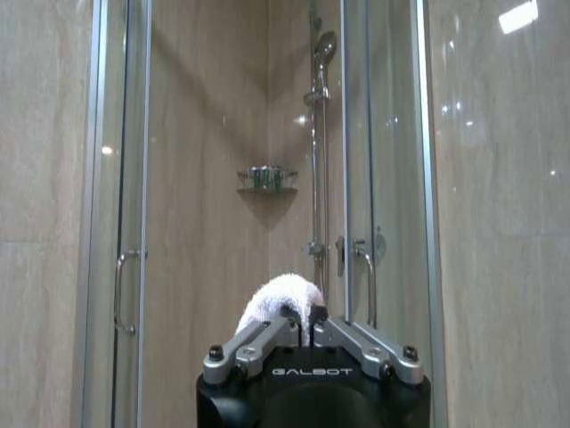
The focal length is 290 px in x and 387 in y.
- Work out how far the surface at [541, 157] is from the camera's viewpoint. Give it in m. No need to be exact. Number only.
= 0.77
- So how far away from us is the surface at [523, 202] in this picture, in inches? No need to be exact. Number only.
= 31
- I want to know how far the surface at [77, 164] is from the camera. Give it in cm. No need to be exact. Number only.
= 101
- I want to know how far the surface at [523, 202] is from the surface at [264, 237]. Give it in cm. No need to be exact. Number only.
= 106
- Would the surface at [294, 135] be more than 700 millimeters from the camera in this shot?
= yes
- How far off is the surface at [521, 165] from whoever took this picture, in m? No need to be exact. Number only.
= 0.80
